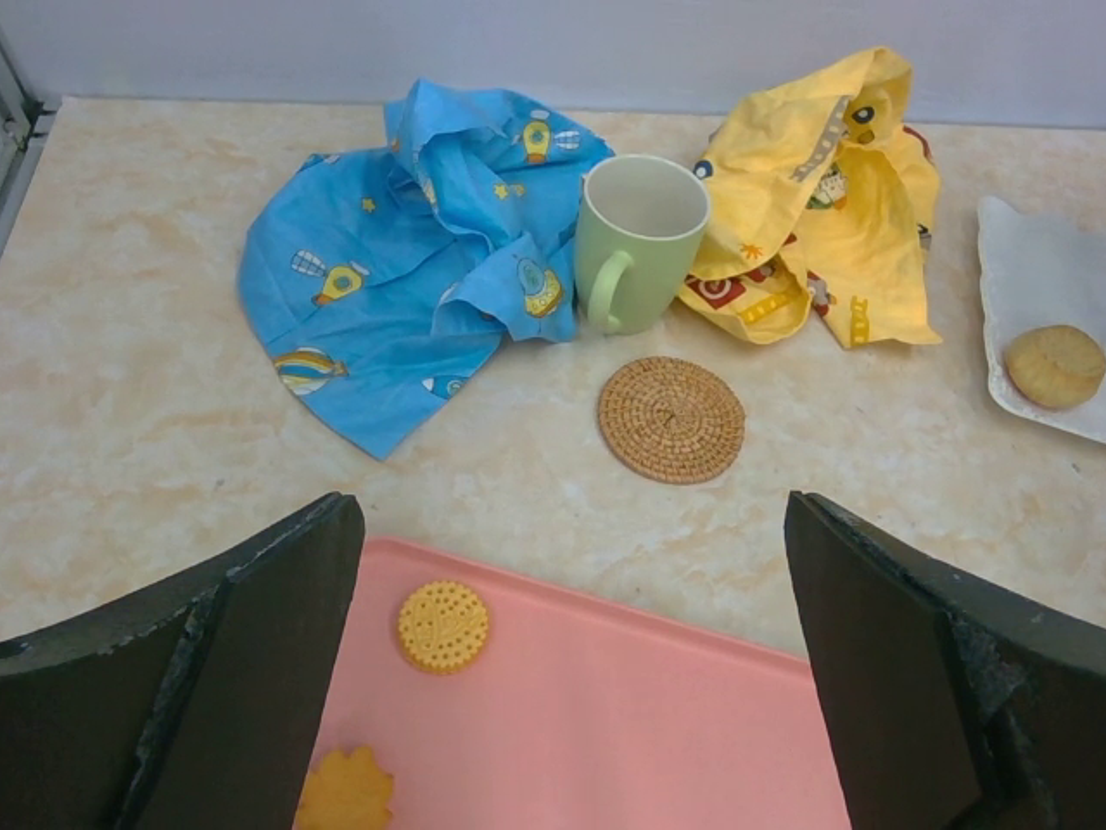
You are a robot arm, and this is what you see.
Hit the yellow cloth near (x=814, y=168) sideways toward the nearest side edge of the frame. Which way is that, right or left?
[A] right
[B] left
A
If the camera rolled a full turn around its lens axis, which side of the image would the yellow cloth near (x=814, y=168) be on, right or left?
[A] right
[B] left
A
